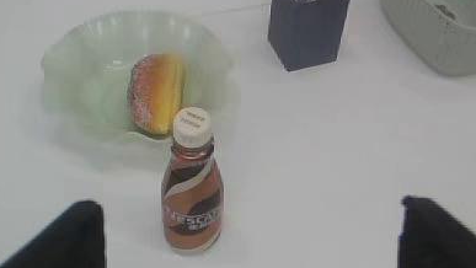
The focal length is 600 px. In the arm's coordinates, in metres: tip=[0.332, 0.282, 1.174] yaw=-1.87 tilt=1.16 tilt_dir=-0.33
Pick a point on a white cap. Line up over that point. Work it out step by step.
White cap: at (193, 121)
Spot straight below the gripper: below the picture
Offset right in the picture ≈ -0.026 m
Offset up in the picture ≈ 0.264 m
Picture right, in the arm's axes = (cos(yaw), sin(yaw)) = (cos(-1.87), sin(-1.87)) = (-0.295, -0.956)
Picture up, in the arm's axes = (-sin(yaw), cos(yaw)) = (0.956, -0.295)
Move = offset right × picture right + offset up × picture up = -0.026 × (-0.295, -0.956) + 0.264 × (0.956, -0.295) = (0.260, -0.053) m
Goal = tip + move = (0.332, 0.282) + (0.260, -0.053) = (0.592, 0.229) m
Distance to move = √(0.260² + (-0.053)²) = 0.265 m
Lined up already (within 0.02 m)? 0.265 ≥ 0.02, so no
